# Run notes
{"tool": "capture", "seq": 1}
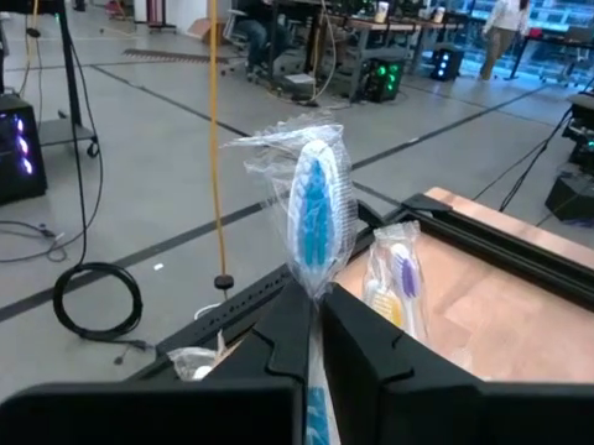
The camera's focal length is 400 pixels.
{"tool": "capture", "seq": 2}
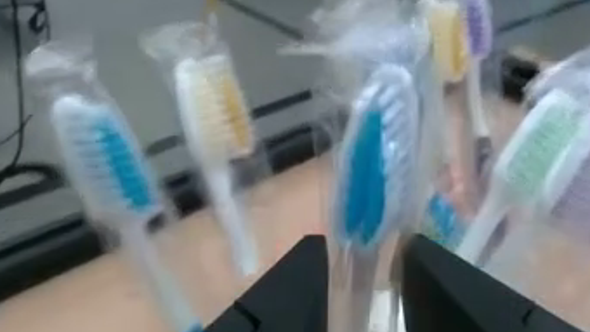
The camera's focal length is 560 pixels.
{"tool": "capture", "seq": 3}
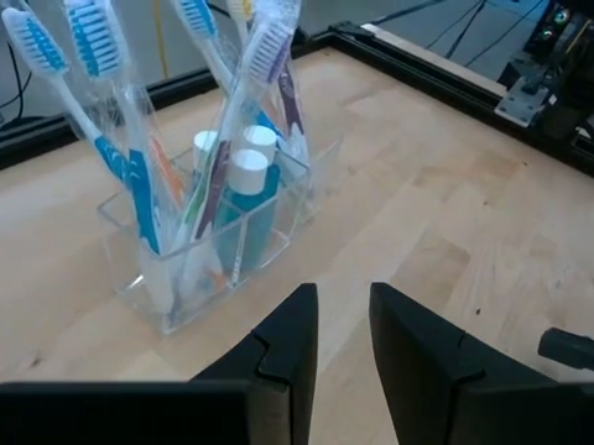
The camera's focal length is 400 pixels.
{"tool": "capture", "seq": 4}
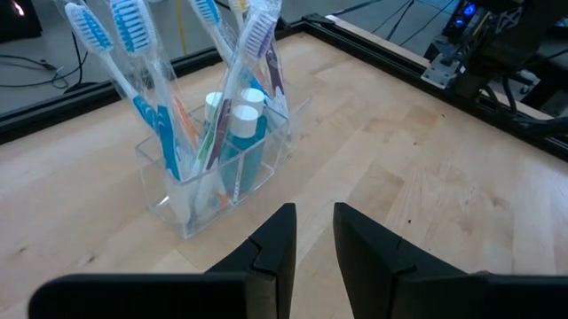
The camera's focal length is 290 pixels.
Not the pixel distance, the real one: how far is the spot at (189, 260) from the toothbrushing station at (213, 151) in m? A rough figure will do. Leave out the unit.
0.1
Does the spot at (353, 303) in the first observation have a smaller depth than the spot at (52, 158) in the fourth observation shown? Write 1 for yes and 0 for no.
1
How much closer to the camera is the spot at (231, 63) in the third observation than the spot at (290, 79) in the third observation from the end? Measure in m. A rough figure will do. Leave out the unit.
2.2
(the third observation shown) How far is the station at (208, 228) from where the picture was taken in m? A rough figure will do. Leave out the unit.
0.2
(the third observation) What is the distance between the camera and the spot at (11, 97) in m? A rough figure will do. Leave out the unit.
1.7
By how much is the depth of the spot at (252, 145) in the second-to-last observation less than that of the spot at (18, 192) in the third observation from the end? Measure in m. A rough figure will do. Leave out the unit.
1.3
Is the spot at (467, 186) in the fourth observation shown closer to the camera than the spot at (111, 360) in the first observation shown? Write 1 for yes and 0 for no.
1
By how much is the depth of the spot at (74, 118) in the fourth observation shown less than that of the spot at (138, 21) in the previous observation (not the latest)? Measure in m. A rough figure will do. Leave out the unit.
2.1
